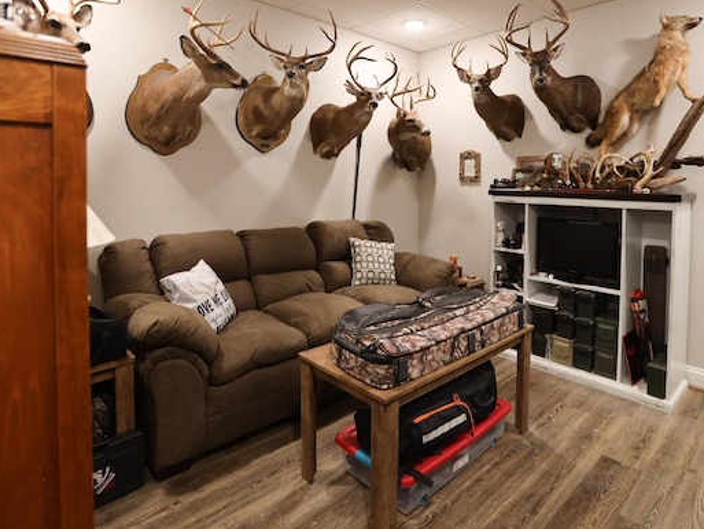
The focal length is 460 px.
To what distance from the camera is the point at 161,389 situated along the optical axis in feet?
7.30

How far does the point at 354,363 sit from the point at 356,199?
8.93 feet

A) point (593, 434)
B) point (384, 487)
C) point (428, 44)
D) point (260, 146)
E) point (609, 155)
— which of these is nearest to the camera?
point (384, 487)

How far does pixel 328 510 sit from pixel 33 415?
5.11 feet

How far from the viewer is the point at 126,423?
7.43 feet

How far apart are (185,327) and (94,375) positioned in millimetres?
425

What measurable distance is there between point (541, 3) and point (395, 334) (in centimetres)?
297

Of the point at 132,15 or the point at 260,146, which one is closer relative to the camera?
the point at 132,15

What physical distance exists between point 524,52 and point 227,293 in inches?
107

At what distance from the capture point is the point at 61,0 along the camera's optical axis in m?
2.80

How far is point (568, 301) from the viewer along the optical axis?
11.0 feet

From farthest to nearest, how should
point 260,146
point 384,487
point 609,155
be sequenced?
point 260,146 > point 609,155 > point 384,487

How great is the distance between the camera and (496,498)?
6.96ft

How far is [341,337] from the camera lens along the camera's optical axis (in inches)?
81.6

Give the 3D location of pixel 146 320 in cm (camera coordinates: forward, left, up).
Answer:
(220, 94, -26)

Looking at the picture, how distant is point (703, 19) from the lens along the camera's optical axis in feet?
9.53

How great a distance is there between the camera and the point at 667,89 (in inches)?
118

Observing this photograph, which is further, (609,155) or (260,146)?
(260,146)

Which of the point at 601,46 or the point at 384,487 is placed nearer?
the point at 384,487

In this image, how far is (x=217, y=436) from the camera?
245 cm

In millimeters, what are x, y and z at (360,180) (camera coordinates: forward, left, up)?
(4479, -85, 810)

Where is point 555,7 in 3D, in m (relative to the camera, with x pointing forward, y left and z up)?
(3.39, -1.53, 1.93)

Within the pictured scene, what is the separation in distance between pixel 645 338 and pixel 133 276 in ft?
11.1
